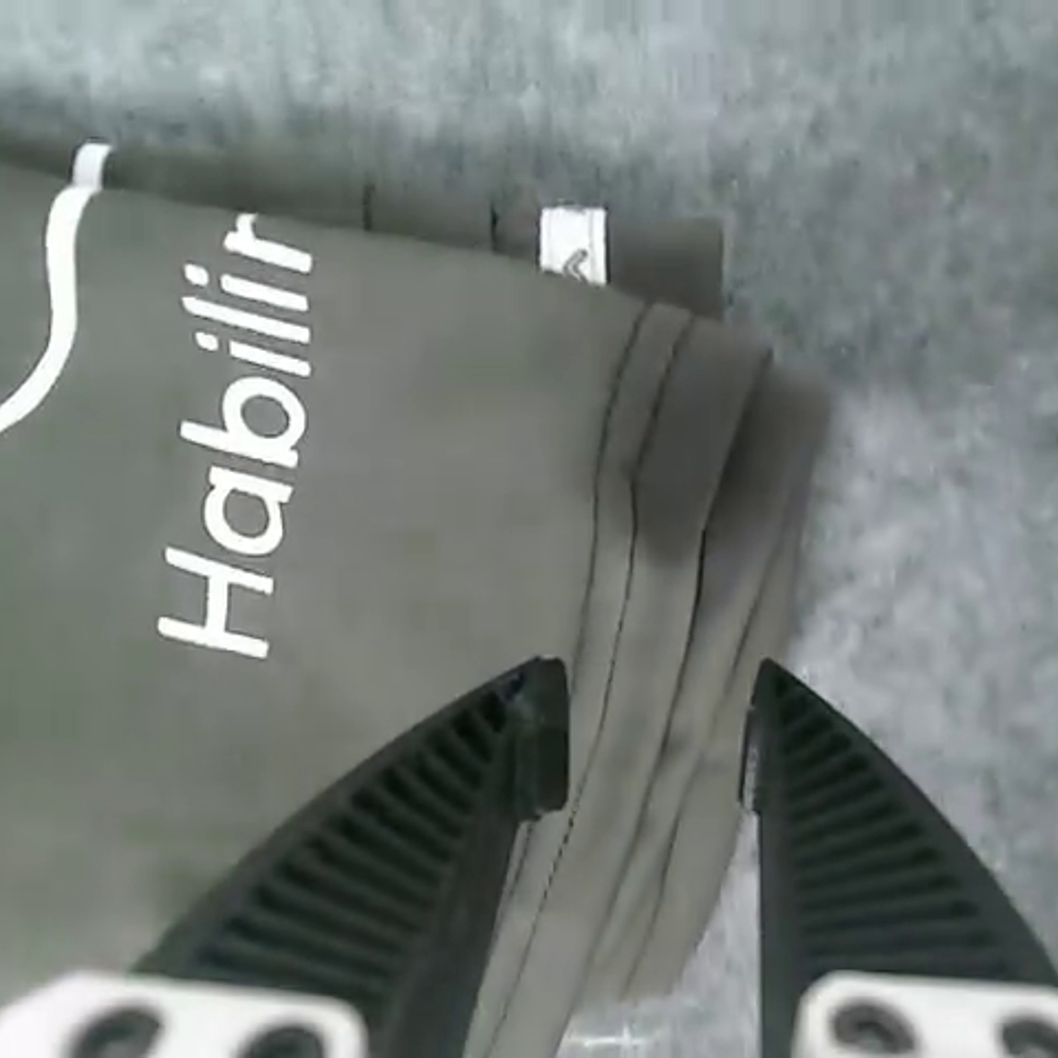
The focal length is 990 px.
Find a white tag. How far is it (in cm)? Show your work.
Location: (567, 239)
Edge pixels: (538, 245), (607, 245)
Size in the image = 607 − 538 = 69 px
Real size ≈ 1.2 cm
Depth = focal length × real size ÷ size in the image = 990 × 1.2 ÷ 69 = 17.2 cm
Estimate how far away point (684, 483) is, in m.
0.17
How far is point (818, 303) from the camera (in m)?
0.17
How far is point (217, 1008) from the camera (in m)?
0.07
